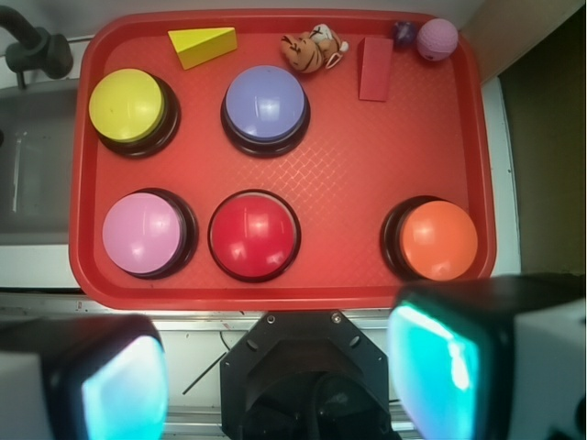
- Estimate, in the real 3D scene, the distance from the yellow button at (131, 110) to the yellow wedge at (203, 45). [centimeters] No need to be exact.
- 9 centimeters
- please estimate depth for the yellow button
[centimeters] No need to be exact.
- 27 centimeters
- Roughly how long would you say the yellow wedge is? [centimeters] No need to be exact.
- 6 centimeters
